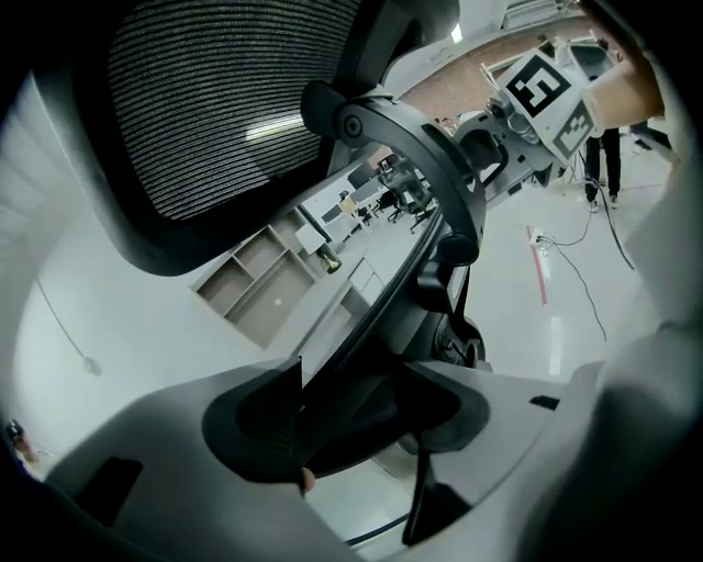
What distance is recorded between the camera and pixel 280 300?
1122 millimetres

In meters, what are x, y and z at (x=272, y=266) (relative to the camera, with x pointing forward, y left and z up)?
(1.083, 0.542, 0.089)

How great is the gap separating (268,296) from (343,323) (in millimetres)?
624

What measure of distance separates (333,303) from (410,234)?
77.51 inches

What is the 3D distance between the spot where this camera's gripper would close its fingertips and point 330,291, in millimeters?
885

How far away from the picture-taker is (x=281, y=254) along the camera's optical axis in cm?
109.3

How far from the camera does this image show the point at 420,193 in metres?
1.87

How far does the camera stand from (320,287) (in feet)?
3.73

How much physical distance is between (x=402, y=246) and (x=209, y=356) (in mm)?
2387

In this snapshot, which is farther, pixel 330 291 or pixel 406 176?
pixel 406 176

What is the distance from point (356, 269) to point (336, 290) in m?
0.21

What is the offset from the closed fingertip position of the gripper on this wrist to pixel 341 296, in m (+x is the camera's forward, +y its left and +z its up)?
(0.837, 0.067, -0.050)

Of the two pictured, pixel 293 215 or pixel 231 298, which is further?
pixel 293 215

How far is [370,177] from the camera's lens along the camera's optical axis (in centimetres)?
265.2

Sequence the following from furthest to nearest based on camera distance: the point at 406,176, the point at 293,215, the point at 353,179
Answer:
the point at 353,179 > the point at 406,176 > the point at 293,215

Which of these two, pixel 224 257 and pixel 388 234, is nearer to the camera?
pixel 224 257

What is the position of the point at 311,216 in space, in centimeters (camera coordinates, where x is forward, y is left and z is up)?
(402.3, 101.8, 159.3)

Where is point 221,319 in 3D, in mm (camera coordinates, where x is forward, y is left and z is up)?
(788, 738, -234)

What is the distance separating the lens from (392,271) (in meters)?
2.01

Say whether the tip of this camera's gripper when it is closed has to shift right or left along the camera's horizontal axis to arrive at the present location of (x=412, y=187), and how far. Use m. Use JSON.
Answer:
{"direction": "right", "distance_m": 0.759}

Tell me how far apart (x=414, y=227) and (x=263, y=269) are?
2.21 m

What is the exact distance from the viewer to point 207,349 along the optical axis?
761mm

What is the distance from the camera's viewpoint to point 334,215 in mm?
3863

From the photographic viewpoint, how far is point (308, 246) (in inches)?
42.40

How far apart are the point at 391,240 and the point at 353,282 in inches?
73.46

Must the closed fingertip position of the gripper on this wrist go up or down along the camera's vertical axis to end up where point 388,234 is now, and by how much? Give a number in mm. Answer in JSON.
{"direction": "up", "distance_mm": 870}

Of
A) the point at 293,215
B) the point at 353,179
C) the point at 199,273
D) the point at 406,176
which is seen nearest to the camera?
the point at 199,273
